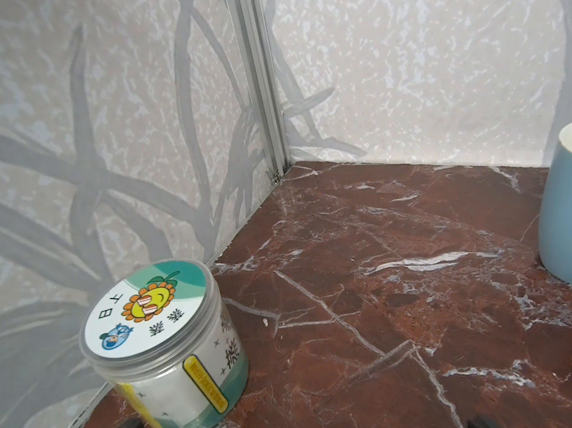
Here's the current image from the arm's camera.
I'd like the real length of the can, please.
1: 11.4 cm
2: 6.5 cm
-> 1: 11.4 cm
